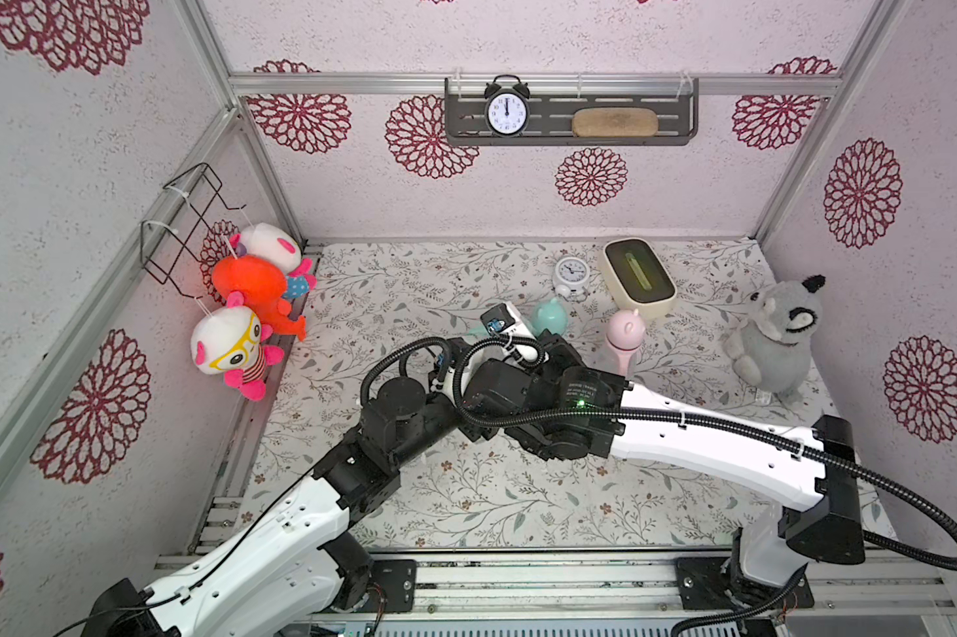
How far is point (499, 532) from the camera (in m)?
0.810
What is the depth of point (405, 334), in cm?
106.4
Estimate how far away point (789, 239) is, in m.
1.188
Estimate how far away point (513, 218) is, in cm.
123.7
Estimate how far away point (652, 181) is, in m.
1.157
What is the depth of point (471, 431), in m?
0.660
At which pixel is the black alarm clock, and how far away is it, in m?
(507, 112), 0.914 m
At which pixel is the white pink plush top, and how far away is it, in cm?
(259, 240), 95.4 cm
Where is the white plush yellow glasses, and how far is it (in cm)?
(230, 341), 81.7 cm
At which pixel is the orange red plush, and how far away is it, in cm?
(257, 278), 90.9 cm
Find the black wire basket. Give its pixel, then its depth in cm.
(162, 247), 74.5 cm
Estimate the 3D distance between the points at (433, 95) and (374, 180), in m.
0.264
